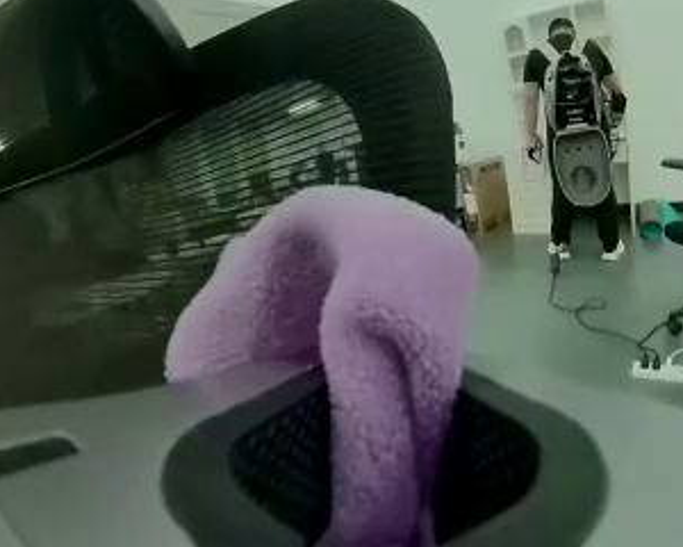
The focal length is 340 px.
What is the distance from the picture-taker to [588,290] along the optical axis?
1.464 metres

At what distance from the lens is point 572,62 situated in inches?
50.04

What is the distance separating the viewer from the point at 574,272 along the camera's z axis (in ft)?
5.500

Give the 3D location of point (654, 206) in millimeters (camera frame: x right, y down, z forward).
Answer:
(2147, -340, 1763)

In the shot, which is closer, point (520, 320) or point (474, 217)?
point (520, 320)

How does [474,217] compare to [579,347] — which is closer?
[579,347]

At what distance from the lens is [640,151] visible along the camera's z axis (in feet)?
5.777

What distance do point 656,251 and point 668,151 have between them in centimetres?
86.2

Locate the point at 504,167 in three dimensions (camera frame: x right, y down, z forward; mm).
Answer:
(1390, -867, 2617)

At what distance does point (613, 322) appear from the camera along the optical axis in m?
1.175

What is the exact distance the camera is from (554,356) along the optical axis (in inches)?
45.73

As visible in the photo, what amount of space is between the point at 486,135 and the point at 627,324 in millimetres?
2092

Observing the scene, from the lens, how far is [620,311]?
121.6 centimetres

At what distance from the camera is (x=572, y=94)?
1.341m

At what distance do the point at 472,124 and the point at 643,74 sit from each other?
1487 mm

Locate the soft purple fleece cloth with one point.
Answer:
(349, 329)

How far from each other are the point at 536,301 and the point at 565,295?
0.157m
